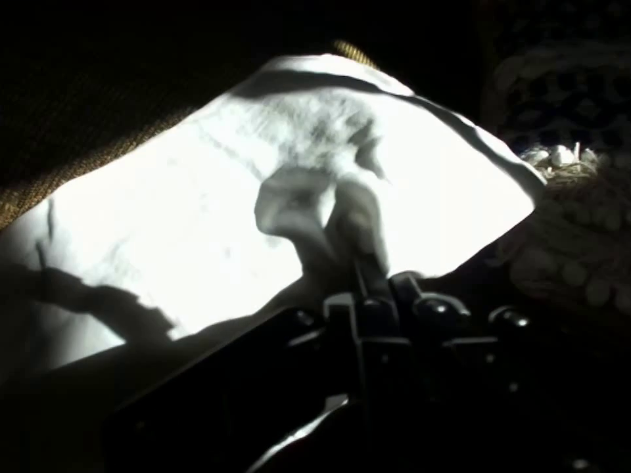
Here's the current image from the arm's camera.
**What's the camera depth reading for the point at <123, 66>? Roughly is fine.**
28 cm from the camera.

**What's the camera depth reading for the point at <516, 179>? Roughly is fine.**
21 cm from the camera.

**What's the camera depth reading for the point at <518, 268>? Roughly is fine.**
28 cm from the camera.

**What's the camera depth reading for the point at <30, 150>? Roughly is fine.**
24 cm from the camera.

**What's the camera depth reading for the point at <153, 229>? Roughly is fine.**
19 cm from the camera.

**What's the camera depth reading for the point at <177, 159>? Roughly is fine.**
22 cm from the camera.

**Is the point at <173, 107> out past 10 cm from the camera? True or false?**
true

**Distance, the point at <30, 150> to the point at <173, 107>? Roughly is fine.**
roughly 8 cm

